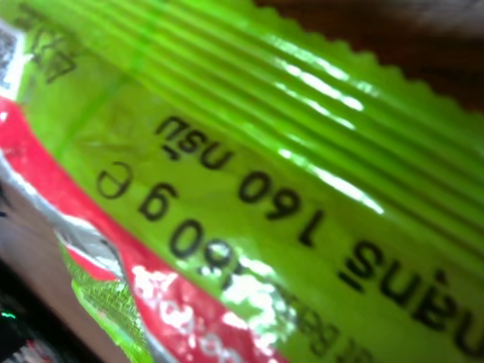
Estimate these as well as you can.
side offset from the fingertips to the green packet at (426, 237) ... 3 centimeters right
Up/down to aim the fingers at the green packet at (426, 237) (camera frame) ... up
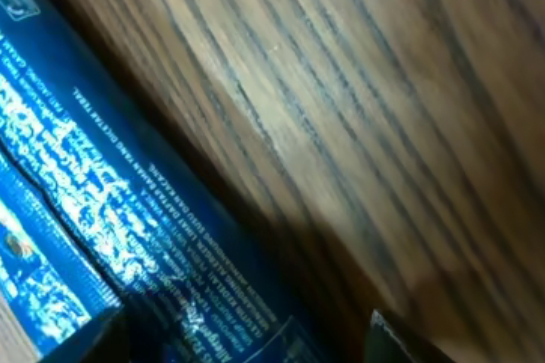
side offset from the fingertips to the blue packet at (100, 231) ... 3 centimeters left
Up/down to aim the fingers at the blue packet at (100, 231) (camera frame) ... up
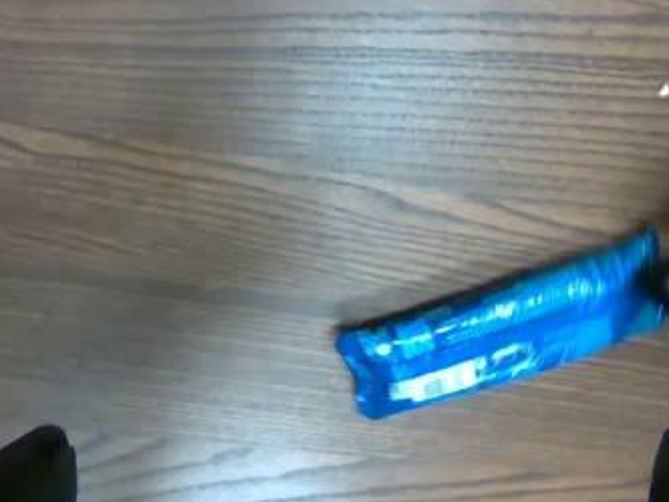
side offset from the fingertips to the long blue packet at (500, 333) ... 8 centimeters right
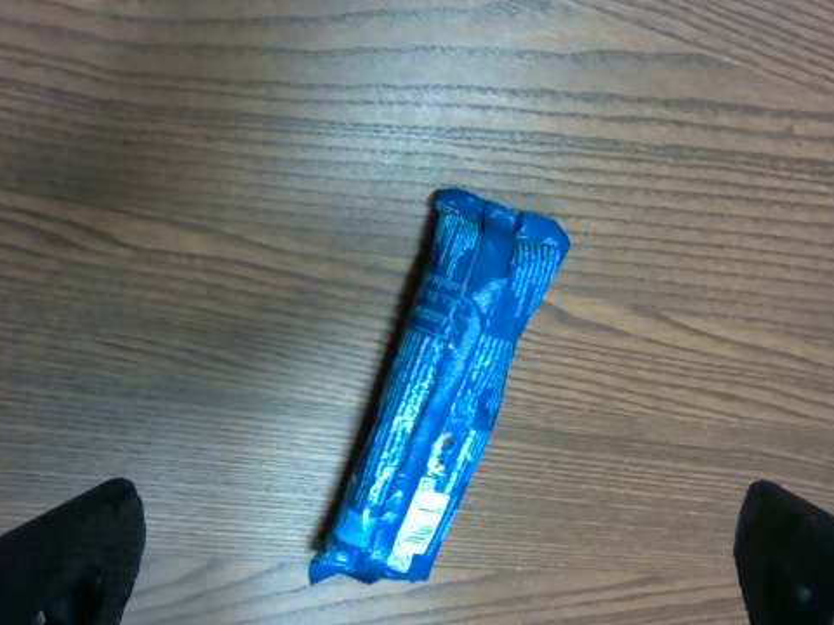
side offset from the fingertips to the long blue packet at (501, 245) ... 3 centimeters right
